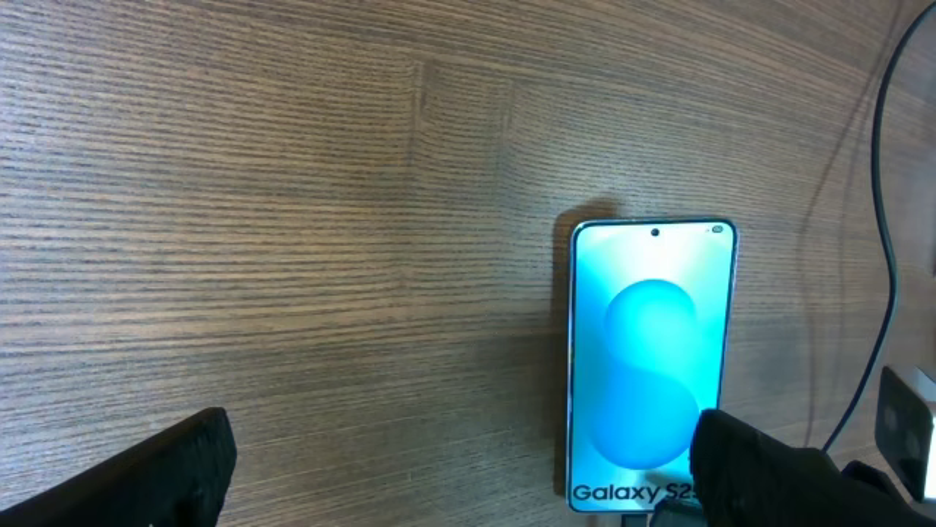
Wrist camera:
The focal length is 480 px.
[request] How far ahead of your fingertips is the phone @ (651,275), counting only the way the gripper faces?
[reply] Roughly 3.8 inches
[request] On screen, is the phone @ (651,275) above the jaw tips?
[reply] Yes
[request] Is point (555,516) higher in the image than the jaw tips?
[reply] No
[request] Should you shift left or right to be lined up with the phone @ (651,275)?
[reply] Right
